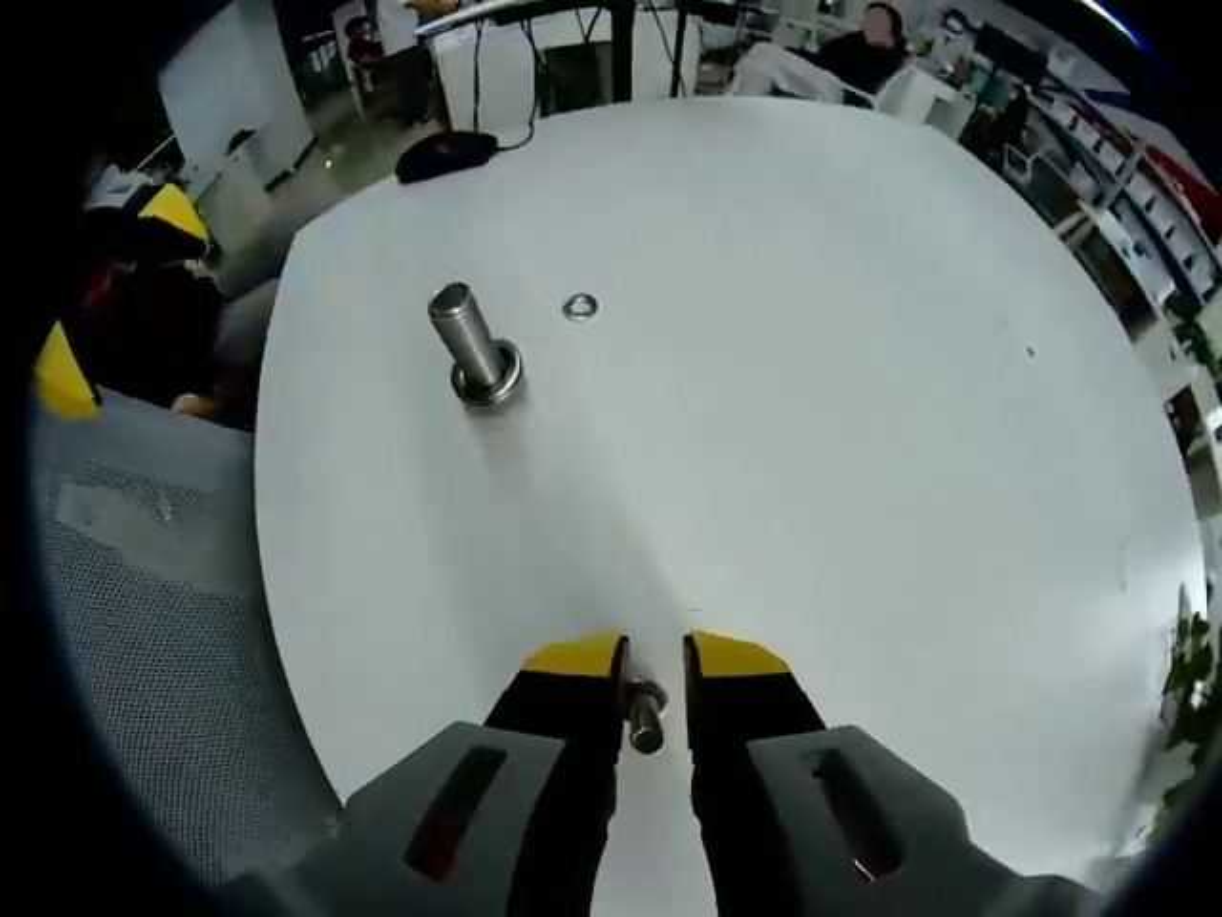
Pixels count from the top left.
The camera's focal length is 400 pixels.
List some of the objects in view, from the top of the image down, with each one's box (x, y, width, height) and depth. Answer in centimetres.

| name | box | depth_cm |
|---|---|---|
| black computer mouse | [395, 130, 103, 55] | 27.3 |
| silver metal bolt | [428, 283, 95, 124] | 17.0 |
| small metal nut | [563, 292, 35, 31] | 21.8 |

